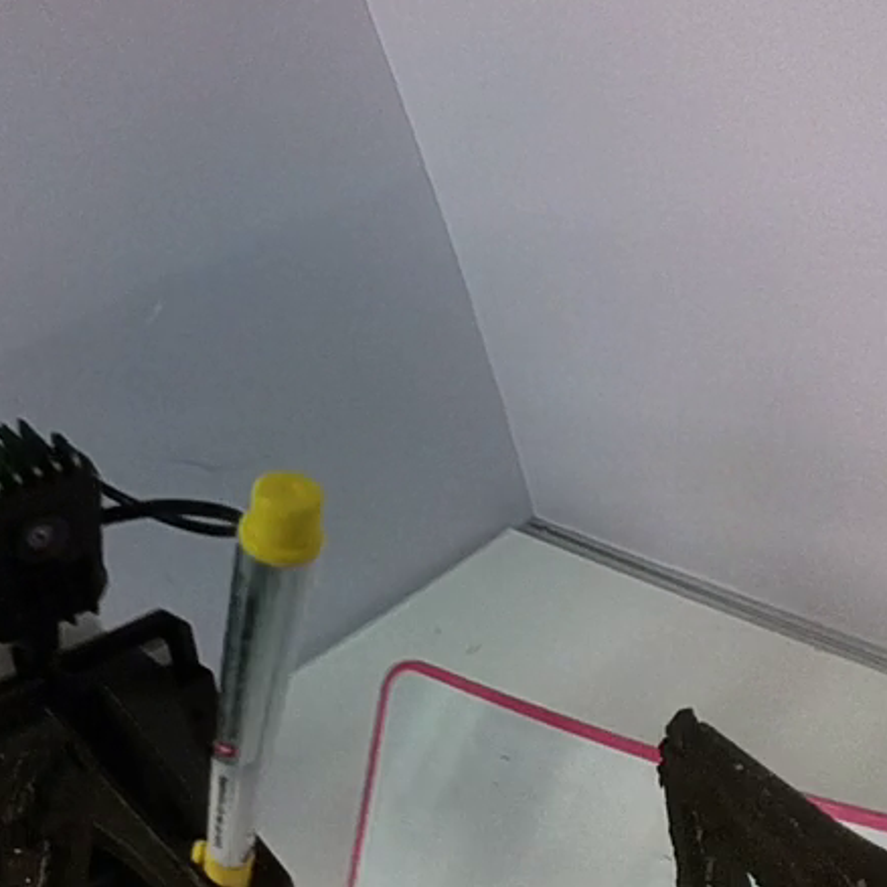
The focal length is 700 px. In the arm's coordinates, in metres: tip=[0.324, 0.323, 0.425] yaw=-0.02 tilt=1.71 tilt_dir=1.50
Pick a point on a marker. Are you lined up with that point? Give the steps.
Marker: pixel (278, 541)
Where the gripper would land if lowered straight down: (385, 775)
Gap right in the picture ≈ 0.001 m
Gap up in the picture ≈ -0.001 m
Picture right, in the arm's axes = (cos(yaw), sin(yaw)) = (cos(-0.02), sin(-0.02)) = (1.000, -0.020)
Picture up, in the arm's axes = (-sin(yaw), cos(yaw)) = (0.020, 1.000)
Move = gap right × picture right + gap up × picture up = 0.001 × (1.000, -0.020) + (-0.001) × (0.020, 1.000) = (0.001, -0.001) m
New position = tip + move = (0.324, 0.323) + (0.001, -0.001) = (0.325, 0.322) m
Distance to move = √(0.001² + (-0.001)²) = 0.001 m
Lined up (within 0.02 m)? 0.001 < 0.02, so yes
